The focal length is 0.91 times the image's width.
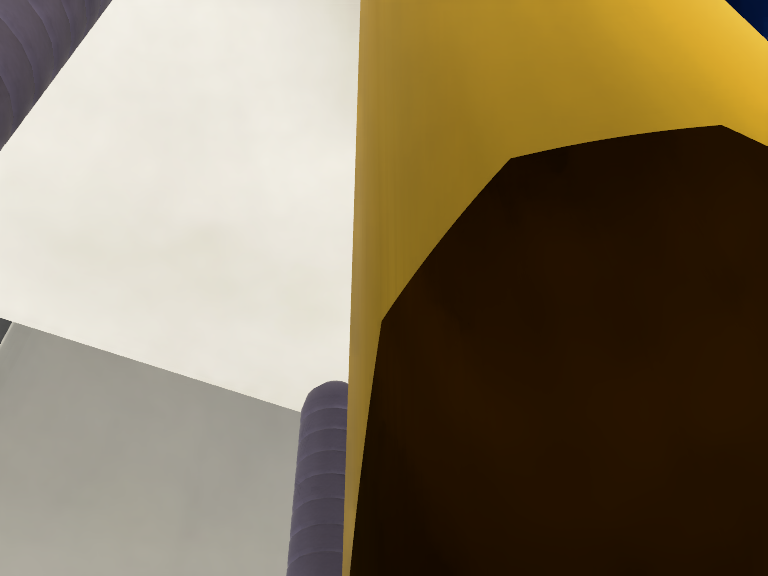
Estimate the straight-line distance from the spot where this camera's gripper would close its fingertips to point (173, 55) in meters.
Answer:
0.091

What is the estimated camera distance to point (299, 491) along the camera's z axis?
15.4cm

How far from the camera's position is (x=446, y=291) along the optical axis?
4.1 cm

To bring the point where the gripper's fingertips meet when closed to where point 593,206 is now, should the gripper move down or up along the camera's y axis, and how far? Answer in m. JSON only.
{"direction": "down", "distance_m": 0.017}

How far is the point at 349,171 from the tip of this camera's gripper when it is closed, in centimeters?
8.2

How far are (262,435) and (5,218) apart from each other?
0.223 meters

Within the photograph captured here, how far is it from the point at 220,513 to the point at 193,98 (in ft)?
0.794

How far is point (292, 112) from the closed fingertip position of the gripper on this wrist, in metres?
0.078

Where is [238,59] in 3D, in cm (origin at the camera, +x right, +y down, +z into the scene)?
(-4.0, -6.3, 19.4)

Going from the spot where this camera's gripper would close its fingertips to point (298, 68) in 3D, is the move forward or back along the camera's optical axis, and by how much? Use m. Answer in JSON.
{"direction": "forward", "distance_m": 0.057}

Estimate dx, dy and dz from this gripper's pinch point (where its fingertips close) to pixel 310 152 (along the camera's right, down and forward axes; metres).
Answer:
(-0.025, -0.019, 0.075)

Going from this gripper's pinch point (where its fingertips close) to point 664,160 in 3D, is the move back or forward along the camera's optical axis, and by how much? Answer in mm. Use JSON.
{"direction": "back", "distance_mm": 95}

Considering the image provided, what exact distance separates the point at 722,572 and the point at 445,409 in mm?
13

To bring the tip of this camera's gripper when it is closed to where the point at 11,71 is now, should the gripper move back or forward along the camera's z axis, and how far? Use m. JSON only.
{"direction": "back", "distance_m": 0.071}

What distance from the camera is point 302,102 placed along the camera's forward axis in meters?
0.203

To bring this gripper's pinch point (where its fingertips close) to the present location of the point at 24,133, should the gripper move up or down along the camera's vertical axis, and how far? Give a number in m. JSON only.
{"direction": "up", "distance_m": 0.023}

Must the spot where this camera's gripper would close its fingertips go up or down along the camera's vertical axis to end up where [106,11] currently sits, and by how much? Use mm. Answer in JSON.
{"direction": "up", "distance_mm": 50}

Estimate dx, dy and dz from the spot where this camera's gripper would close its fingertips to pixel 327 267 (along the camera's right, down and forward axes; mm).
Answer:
(-23, 15, 105)

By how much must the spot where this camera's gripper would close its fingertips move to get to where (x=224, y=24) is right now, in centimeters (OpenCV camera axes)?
(-4.6, -4.8, 4.9)

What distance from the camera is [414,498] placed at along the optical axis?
0.028m
